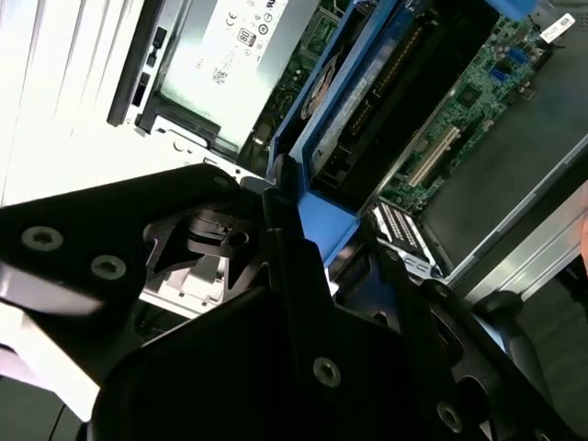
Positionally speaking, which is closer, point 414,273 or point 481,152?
point 414,273

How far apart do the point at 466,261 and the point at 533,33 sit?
0.256m

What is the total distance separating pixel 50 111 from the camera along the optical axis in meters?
0.441

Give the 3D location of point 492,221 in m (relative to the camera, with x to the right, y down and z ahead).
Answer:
(0.189, 0.003, 0.340)

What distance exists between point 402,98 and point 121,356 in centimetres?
11.4

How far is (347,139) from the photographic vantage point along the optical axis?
0.441ft

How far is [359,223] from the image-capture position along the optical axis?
0.136 m

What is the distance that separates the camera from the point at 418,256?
34.3cm

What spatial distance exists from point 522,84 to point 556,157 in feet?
0.451

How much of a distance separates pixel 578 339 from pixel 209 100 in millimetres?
2074

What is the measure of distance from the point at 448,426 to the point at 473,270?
313 millimetres

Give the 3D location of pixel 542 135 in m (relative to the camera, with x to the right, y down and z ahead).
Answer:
(0.241, -0.080, 0.347)

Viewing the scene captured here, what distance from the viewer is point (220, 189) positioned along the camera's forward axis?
0.106 meters

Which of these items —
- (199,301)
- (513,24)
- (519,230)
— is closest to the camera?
(519,230)

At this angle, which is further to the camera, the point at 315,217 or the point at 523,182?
the point at 523,182

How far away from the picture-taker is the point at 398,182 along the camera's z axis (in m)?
0.465

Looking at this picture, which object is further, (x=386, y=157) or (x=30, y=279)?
(x=386, y=157)

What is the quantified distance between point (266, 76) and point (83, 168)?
0.334m

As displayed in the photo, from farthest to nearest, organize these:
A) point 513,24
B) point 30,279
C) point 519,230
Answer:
point 513,24, point 519,230, point 30,279

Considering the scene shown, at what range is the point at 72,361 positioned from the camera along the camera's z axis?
0.199ft

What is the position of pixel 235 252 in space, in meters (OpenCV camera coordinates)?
(-0.018, 0.010, 0.112)

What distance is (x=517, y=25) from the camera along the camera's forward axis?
0.377 meters

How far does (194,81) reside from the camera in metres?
0.273
